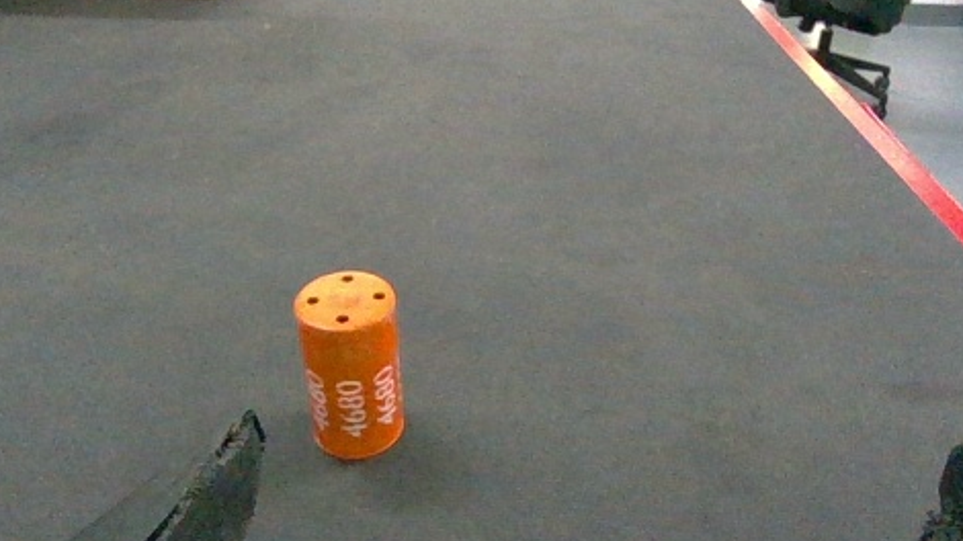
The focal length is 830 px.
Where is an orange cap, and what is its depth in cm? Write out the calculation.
Location: (345, 312)
Edge pixels: (340, 274), (369, 456)
Size in the image = sqrt((369 - 340)^2 + (456 - 274)^2) = 184 px
Actual size: about 8.8 cm
Distance = focal length * actual size / size in the image = 830 * 8.8 / 184 = 39.7 cm
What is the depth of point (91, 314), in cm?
49.0
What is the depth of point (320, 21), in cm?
105.4
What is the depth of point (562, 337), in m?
0.483
